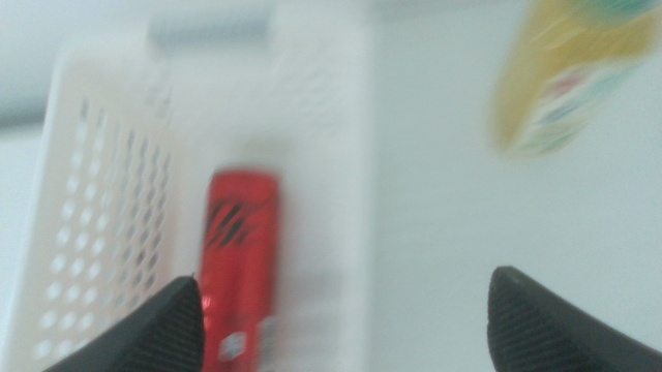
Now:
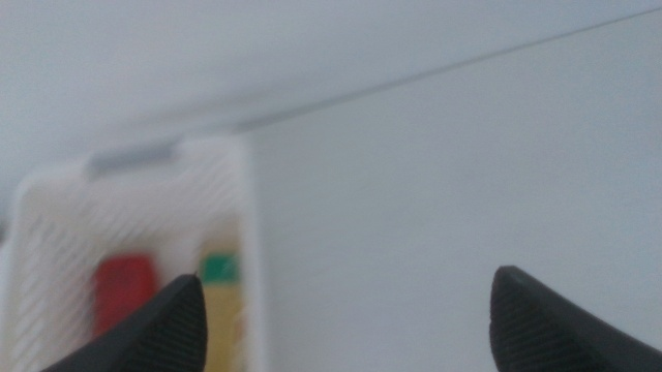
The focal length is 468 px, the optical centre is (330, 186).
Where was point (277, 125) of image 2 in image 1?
[406, 15]
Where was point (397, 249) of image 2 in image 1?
[554, 213]
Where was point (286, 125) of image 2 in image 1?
[418, 16]
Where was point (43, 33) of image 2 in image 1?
out of view
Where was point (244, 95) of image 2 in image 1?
out of view
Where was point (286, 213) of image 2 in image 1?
[402, 139]
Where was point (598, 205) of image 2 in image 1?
out of view
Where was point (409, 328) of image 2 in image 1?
hidden
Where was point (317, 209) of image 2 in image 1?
[445, 139]
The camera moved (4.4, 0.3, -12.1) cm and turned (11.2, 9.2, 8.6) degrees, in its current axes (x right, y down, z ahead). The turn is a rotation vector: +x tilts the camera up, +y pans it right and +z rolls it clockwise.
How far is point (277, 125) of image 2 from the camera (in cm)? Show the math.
Match in image 1: (406, 15)
Lens distortion: small
With the camera's turn undone = (406, 15) rotated by (-11.2, -9.2, -8.6) degrees = (310, 111)
Disparity in x = 310 - 277 = 33 px
Pixels from centre = 310 - 330 = -20 px
Depth = (focal length × move right - pixels from centre × move ahead) / disparity = (468 × 4.4 - (-20) × (-12.1)) / 33 = (2059.2 - 242) / 33 = 1817.2 / 33 = 55.1 cm
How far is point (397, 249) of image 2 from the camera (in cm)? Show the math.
Match in image 1: (554, 213)
Lens distortion: small
With the camera's turn undone = (554, 213) rotated by (-11.2, -9.2, -8.6) degrees = (480, 275)
Disparity in x = 480 - 397 = 83 px
Pixels from centre = 480 - 330 = 150 px
Depth = (focal length × move right - pixels from centre × move ahead) / disparity = (468 × 4.4 - 150 × (-12.1)) / 83 = (2059.2 - (-1815)) / 83 = 3874.2 / 83 = 46.7 cm
